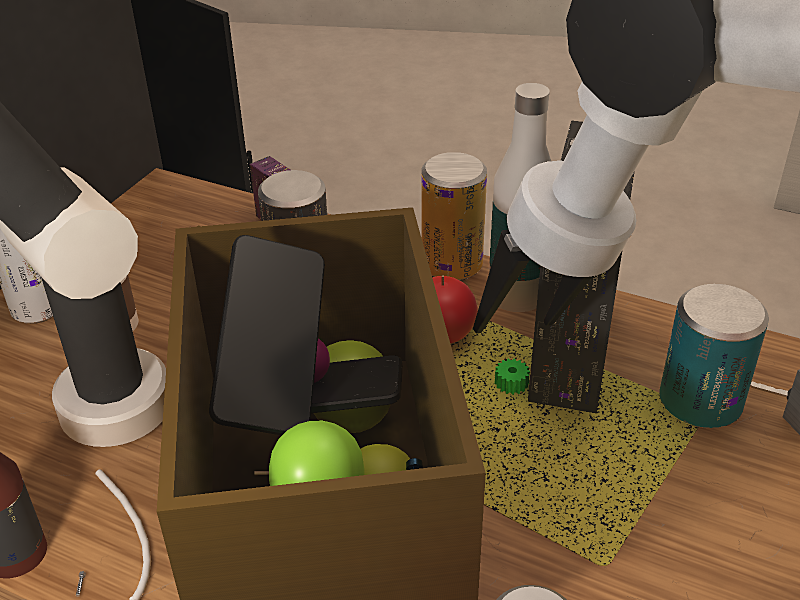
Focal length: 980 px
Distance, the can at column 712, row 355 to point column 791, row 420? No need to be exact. About 120 mm
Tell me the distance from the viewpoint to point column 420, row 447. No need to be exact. About 846 mm
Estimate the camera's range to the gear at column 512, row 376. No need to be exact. About 894 mm
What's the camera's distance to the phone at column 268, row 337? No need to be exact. About 740 mm
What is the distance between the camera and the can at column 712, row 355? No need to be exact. About 806 mm
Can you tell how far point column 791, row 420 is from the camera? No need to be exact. About 862 mm
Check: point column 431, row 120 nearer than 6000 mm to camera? Yes
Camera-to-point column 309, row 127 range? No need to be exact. About 3118 mm
